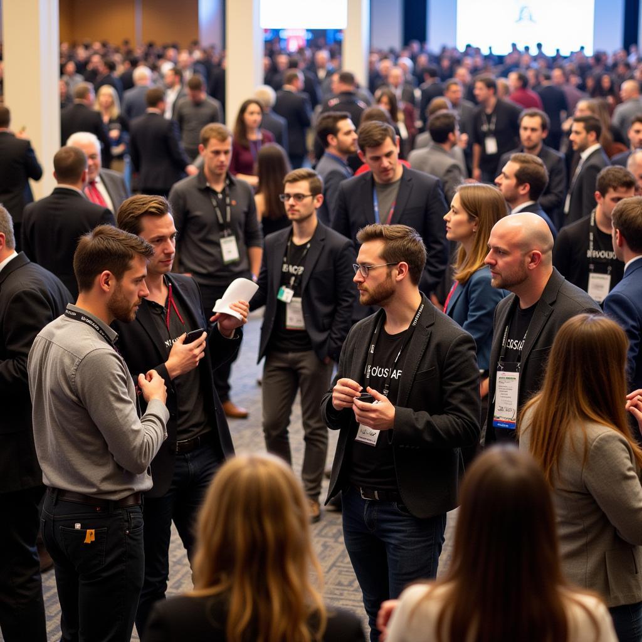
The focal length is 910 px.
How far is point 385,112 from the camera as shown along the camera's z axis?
22.2 feet

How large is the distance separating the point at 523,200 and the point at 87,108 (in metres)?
5.88

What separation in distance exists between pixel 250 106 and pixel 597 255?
12.1 feet

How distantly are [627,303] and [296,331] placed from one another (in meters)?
1.83

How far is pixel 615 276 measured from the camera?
4.52 metres

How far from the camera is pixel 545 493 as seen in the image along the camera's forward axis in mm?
1475

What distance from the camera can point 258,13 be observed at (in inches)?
452

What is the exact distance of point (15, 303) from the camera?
9.86ft

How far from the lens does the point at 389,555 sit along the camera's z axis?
2.71 m

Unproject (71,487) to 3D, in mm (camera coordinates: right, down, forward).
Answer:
(-681, 455, 2482)

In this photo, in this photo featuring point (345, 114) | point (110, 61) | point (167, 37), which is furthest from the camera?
point (167, 37)

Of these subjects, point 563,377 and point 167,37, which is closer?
point 563,377

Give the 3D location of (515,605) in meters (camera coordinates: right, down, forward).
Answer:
(0.31, 0.45, 1.44)

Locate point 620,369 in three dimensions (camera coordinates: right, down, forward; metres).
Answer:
(0.71, 0.11, 2.15)

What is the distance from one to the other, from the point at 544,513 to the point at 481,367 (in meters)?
2.32

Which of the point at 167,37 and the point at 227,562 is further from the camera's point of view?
the point at 167,37

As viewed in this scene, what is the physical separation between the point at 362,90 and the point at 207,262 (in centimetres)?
735

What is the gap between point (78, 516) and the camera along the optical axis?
248cm

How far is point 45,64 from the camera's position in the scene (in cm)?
836

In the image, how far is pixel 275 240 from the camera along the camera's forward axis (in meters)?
4.59

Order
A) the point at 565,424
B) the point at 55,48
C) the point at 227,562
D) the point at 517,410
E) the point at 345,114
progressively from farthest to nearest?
the point at 55,48
the point at 345,114
the point at 517,410
the point at 565,424
the point at 227,562

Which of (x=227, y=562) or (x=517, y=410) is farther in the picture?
(x=517, y=410)

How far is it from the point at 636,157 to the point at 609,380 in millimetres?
3401
